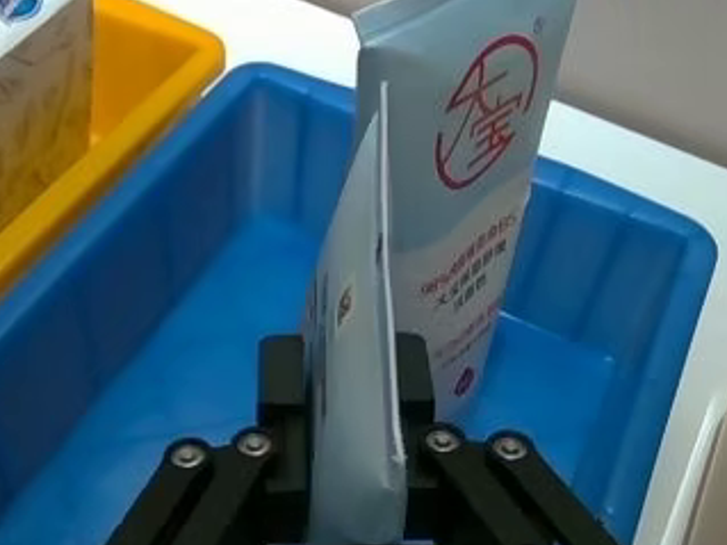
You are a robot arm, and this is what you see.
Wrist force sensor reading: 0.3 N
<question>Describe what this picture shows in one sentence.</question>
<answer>A black gripper holds pale blue-and-white packaging with red markings above a blue plastic bin, with a yellow bin beside it.</answer>
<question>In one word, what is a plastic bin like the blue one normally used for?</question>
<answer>Storage</answer>
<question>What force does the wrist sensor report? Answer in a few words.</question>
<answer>0.3 N</answer>
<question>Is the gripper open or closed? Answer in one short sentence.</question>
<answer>The gripper is closed on a pale package.</answer>
<question>Who is nearer to the camera, the spot at (26, 233) or the spot at (158, 126)?</question>
<answer>spot at (26, 233)</answer>
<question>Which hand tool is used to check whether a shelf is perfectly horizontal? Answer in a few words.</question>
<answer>A spirit level</answer>
<question>Tell me if the blue bin seen at (103, 432) is nearer to the camera than 100 millimeters.</question>
<answer>No.</answer>
